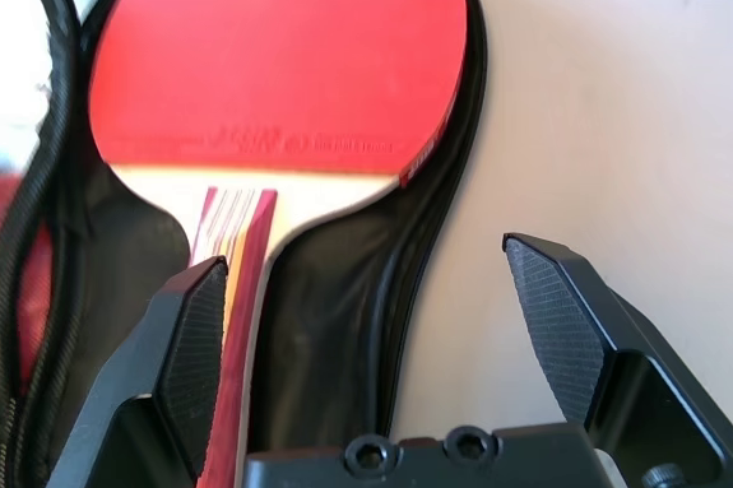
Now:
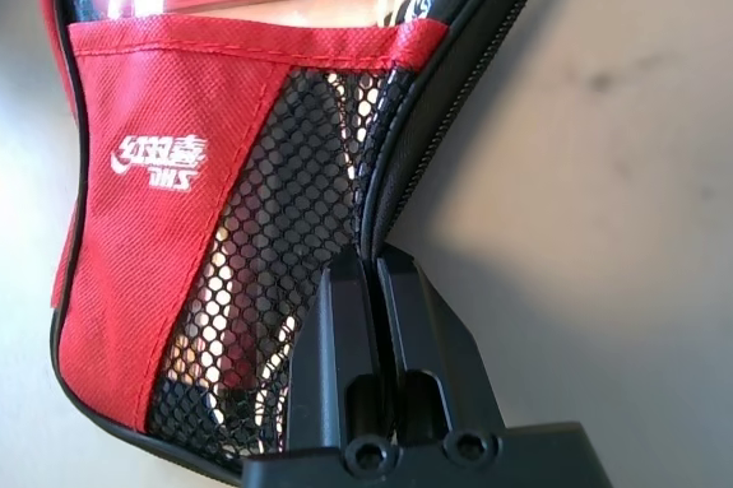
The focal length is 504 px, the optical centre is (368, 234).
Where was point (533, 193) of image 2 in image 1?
[451, 335]
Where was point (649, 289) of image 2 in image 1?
[539, 411]
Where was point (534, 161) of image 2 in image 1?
[451, 311]
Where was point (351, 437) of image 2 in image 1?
on the gripper
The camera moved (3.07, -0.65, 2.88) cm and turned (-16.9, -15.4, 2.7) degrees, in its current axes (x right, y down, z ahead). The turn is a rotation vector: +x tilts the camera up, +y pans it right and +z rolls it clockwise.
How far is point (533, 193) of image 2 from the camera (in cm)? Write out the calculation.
Match in image 1: (451, 335)
Lens distortion: small
Without the rotation = (451, 335) rotated by (16.9, 15.4, -2.7) degrees = (600, 178)
Disparity in x = 600 − 533 = 67 px
Pixels from centre = 600 − 368 = 232 px
Depth = (focal length × move right − pixels from centre × move ahead) ÷ disparity = (504 × 3.07 − 232 × 2.88) ÷ 67 = (1547.28 − 668.16) ÷ 67 = 879.12 ÷ 67 = 13.1 cm
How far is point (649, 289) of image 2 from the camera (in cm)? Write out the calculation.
Match in image 1: (539, 411)
Lens distortion: small
Without the rotation = (539, 411) rotated by (16.9, 15.4, -2.7) degrees = (700, 256)
Disparity in x = 700 − 649 = 51 px
Pixels from centre = 700 − 368 = 332 px
Depth = (focal length × move right − pixels from centre × move ahead) ÷ disparity = (504 × 3.07 − 332 × 2.88) ÷ 51 = (1547.28 − 956.16) ÷ 51 = 591.12 ÷ 51 = 11.6 cm
